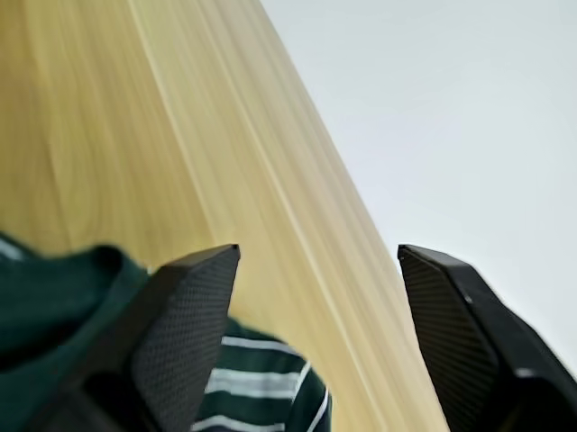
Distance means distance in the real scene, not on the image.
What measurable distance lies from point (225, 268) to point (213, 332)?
20mm

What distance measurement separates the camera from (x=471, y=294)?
6.2 cm

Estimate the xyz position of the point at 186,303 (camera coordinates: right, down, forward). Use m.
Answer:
(-0.025, 0.017, 0.066)

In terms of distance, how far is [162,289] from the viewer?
6.3 cm

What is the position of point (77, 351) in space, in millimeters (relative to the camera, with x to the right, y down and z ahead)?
(-114, 64, 145)

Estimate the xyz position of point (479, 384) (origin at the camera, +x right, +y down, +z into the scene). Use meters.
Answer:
(0.039, 0.032, 0.056)

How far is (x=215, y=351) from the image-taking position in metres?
0.084

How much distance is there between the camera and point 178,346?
63 millimetres

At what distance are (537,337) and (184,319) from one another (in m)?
0.076

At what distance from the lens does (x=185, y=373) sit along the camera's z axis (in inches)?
2.59

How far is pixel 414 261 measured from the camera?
8.6 centimetres

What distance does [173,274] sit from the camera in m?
0.067

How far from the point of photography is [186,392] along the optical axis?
0.066 metres

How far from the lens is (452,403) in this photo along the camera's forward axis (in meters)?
0.065
